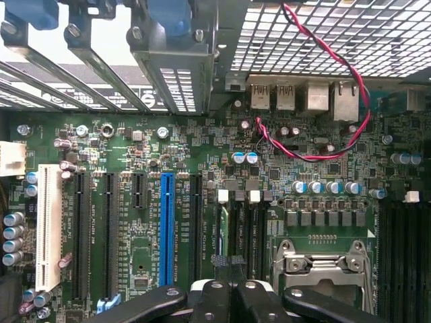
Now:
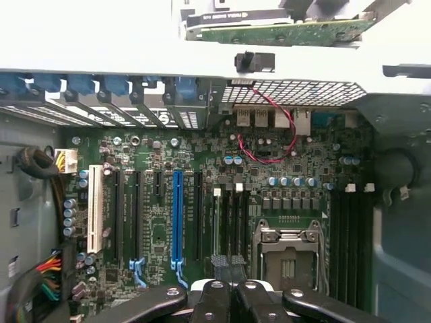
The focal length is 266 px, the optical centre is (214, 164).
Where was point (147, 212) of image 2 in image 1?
[125, 230]
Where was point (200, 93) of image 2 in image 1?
[197, 27]
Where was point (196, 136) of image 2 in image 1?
[193, 124]
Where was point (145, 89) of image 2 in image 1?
[95, 21]
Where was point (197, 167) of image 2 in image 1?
[195, 168]
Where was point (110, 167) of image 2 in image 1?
[72, 167]
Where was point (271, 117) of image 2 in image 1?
[300, 95]
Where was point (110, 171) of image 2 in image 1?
[70, 174]
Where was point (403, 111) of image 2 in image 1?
out of view
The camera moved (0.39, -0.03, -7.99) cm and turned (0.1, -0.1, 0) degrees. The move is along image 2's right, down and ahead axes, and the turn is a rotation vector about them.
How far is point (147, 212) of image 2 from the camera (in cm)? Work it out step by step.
Match in image 1: (125, 230)
Lens distortion: small
Without the rotation = (125, 230) rotated by (-0.1, 0.1, 0) degrees = (125, 230)
Parallax in x = 125 − 147 = -22 px
Pixels from centre = 125 − 214 = -89 px
Depth = (focal length × move right − pixels from centre × move ahead) ÷ parallax = (266 × 0.39 − (-89) × (-7.99)) ÷ (-22) = (103.74 − 711.11) ÷ (-22) = -607.37 ÷ (-22) = 27.6 cm
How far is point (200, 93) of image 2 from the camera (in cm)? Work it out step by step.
Match in image 1: (197, 27)
Lens distortion: small
Without the rotation = (197, 27) rotated by (-0.1, 0.1, 0) degrees = (197, 28)
Parallax in y = 28 − 93 = -65 px
Pixels from centre = 28 − 164 = -136 px
Depth = (focal length × move down − pixels from centre × move ahead) ÷ parallax = (266 × (-0.03) − (-136) × (-7.99)) ÷ (-65) = (-7.98 − 1086.64) ÷ (-65) = -1094.62 ÷ (-65) = 16.8 cm
